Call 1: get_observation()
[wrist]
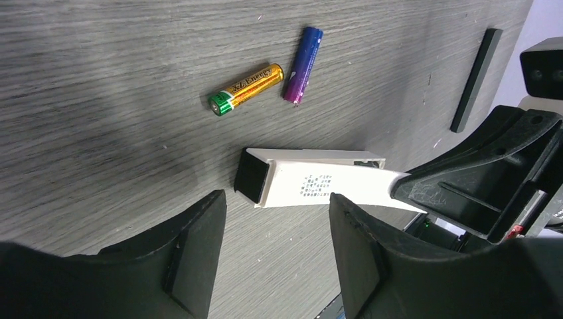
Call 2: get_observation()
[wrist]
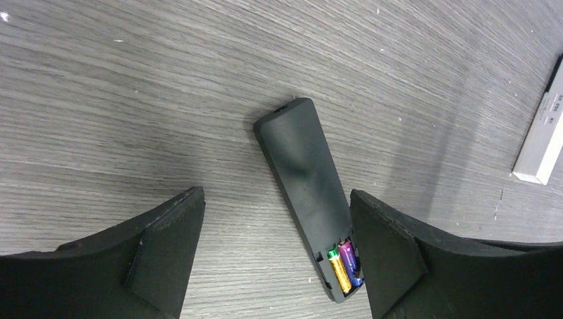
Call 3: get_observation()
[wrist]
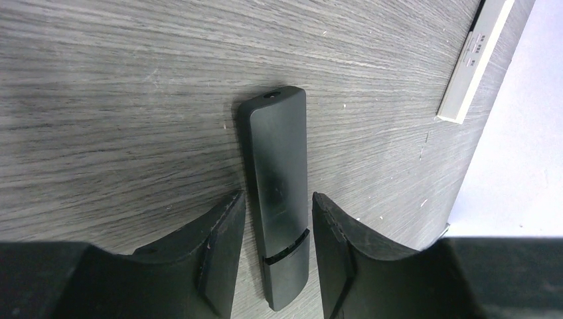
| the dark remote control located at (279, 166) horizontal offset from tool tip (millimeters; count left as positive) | -2 |
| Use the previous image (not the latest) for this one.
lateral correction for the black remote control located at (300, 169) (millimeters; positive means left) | -14 |
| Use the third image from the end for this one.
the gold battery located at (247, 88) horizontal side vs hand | left |
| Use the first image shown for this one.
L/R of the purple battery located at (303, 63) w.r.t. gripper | right |
